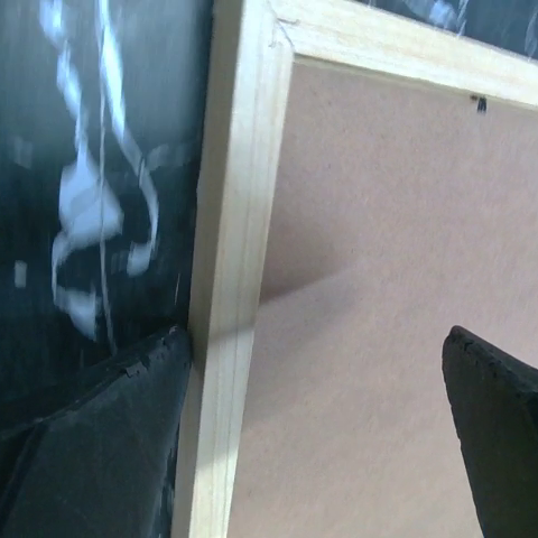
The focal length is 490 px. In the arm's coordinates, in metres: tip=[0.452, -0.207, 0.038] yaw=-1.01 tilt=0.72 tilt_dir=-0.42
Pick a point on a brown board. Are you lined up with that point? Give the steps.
Brown board: pixel (503, 221)
Going straight down, the gripper lands at: (282, 306)
Error right in the image ≈ 0.118 m
Error up in the image ≈ 0.002 m
Image right, in the arm's axes = (cos(yaw), sin(yaw)) = (cos(-1.01), sin(-1.01)) = (0.532, -0.847)
Image up, in the arm's axes = (-sin(yaw), cos(yaw)) = (0.847, 0.532)
Move = error right × image right + error up × image up = 0.118 × (0.532, -0.847) + 0.002 × (0.847, 0.532) = (0.064, -0.099) m
New position = tip + move = (0.452, -0.207) + (0.064, -0.099) = (0.516, -0.306) m
Distance to move = √(0.064² + (-0.099)²) = 0.118 m
Lined up (within 0.02 m)? 0.118 ≥ 0.02, so no
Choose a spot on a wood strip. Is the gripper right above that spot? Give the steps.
Wood strip: pixel (249, 72)
Going straight down, the gripper lands at: (282, 306)
Error right in the image ≈ -0.010 m
Error up in the image ≈ 0.074 m
Image right, in the arm's axes = (cos(yaw), sin(yaw)) = (cos(-1.01), sin(-1.01)) = (0.532, -0.847)
Image up, in the arm's axes = (-sin(yaw), cos(yaw)) = (0.847, 0.532)
Move = error right × image right + error up × image up = -0.010 × (0.532, -0.847) + 0.074 × (0.847, 0.532) = (0.057, 0.048) m
New position = tip + move = (0.452, -0.207) + (0.057, 0.048) = (0.509, -0.159) m
Distance to move = √(0.057² + 0.048²) = 0.075 m
Lined up (within 0.02 m)? 0.075 ≥ 0.02, so no
